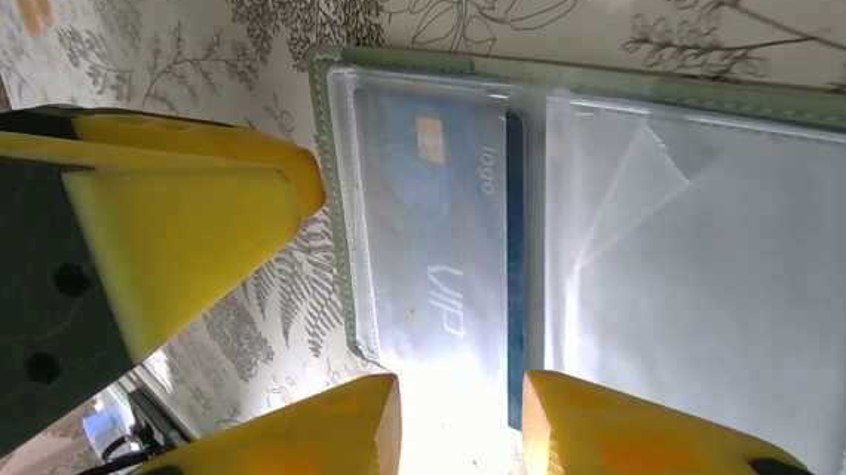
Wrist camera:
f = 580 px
tcp to the blue credit card seen at (437,254) along the approach axis, how far
6.9cm.
What's the horizontal offset of the blue credit card seen at (437,254) from the tool tip in this view?
0.6cm left.
